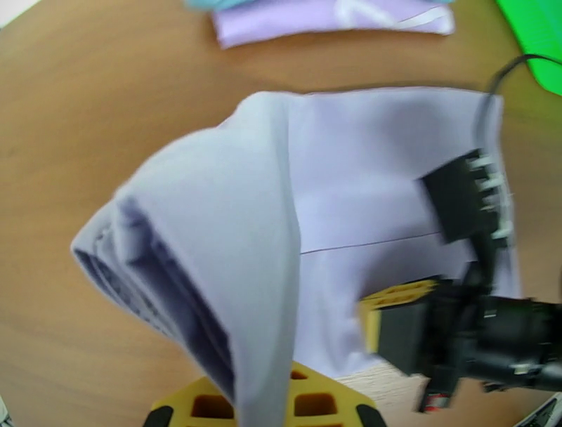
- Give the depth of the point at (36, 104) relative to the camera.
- 22.5 centimetres.
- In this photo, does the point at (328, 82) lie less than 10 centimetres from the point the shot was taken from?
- No.
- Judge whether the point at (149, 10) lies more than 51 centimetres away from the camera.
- No.
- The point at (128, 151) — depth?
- 22.3 centimetres.
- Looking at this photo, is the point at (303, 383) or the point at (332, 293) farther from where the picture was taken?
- The point at (332, 293).
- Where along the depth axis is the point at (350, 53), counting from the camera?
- 22.0 centimetres.
